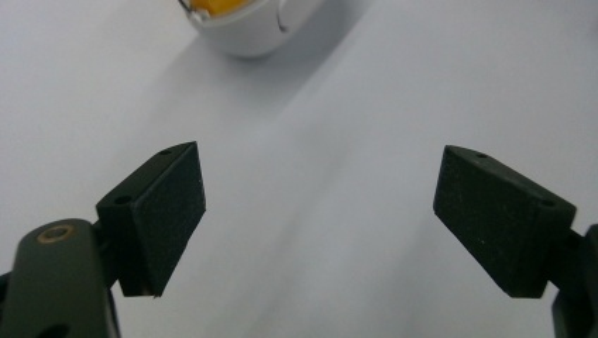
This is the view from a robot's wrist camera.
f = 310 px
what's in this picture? two dark gripper fingers are held over a plain pale surface, with part of a white rounded object with something yellow-orange in it at the top edge.
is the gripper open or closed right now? it's open.
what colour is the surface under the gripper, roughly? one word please white
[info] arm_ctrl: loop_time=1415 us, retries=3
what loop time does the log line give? the loop time is 1415 us.
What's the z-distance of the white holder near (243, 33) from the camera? Approx. 18.2 cm.
